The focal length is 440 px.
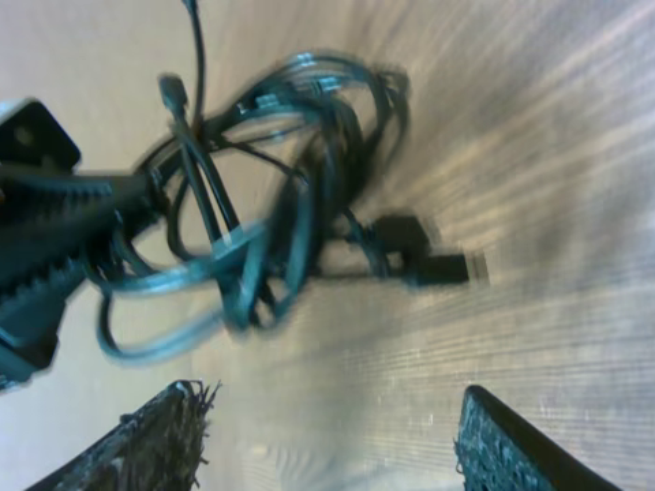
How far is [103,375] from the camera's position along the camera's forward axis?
886 mm

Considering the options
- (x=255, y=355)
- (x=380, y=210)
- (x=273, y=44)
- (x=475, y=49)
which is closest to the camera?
(x=475, y=49)

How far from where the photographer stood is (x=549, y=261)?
184mm

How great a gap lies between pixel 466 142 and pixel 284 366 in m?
0.32

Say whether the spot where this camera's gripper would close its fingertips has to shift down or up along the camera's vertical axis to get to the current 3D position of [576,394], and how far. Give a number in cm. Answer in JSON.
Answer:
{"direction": "down", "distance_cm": 2.6}

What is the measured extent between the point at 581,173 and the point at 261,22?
1.354 feet

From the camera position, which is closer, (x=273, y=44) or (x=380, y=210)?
(x=380, y=210)

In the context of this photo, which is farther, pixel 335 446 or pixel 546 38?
pixel 335 446

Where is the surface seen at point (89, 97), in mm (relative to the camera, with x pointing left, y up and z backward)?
(374, 233, -698)

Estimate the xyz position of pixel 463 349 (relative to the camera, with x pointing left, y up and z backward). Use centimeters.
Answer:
(-7.1, -5.5, -23.1)

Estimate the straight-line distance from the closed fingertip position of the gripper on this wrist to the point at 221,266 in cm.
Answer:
6.7

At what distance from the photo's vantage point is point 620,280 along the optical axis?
15.9 centimetres

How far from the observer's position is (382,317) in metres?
0.30

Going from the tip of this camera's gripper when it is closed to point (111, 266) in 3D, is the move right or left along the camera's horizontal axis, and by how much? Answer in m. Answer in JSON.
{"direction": "left", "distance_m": 0.086}

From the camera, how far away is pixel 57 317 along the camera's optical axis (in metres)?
0.18

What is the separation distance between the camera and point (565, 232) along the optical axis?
177 millimetres

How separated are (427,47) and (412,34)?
0.02 meters

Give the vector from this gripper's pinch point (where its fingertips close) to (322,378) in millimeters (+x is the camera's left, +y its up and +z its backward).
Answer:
(6, -80, -289)

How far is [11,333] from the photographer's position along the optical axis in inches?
6.91

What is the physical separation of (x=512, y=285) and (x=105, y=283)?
0.564 ft

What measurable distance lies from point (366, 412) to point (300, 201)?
0.23 meters

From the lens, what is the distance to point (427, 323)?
25.5 cm

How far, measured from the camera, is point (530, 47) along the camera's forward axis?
187 millimetres

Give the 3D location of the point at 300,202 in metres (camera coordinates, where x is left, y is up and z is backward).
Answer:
(0.008, 0.013, -0.139)

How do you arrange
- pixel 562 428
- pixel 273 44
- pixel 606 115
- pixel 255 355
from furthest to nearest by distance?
pixel 255 355
pixel 273 44
pixel 562 428
pixel 606 115

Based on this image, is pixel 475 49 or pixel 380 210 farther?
pixel 380 210
